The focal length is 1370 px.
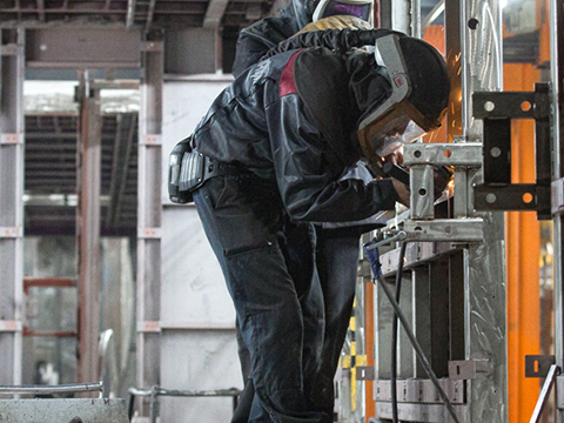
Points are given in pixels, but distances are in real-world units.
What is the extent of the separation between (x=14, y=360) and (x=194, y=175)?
7.56 metres

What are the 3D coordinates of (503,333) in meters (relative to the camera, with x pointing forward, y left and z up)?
(5.86, -0.95, -0.52)

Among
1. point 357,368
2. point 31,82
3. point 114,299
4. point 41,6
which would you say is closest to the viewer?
point 357,368

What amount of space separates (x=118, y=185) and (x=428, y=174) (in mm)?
17238

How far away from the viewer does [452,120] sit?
646 cm

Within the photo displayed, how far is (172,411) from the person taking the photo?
43.5ft

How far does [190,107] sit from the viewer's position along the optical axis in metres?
13.6

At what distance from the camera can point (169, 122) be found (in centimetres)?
1353

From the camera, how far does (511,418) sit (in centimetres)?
1132

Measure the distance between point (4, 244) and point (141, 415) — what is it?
2.20 metres

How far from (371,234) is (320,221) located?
1802 millimetres

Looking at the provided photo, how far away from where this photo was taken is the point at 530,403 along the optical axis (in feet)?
37.9

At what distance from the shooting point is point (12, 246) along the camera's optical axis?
13.3 metres

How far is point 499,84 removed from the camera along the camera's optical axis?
6128 mm

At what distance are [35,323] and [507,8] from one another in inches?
640

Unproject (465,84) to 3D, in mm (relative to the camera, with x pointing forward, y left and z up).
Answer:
(6249, -841, 583)

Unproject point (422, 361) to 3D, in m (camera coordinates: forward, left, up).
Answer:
(6.00, -0.61, -0.65)

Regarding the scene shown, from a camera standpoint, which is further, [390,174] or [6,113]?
[6,113]

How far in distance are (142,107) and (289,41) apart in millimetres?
7889

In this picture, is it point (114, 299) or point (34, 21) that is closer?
point (34, 21)

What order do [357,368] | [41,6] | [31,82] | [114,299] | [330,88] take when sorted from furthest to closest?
[114,299] → [31,82] → [41,6] → [357,368] → [330,88]

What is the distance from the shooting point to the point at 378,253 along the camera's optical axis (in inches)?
274
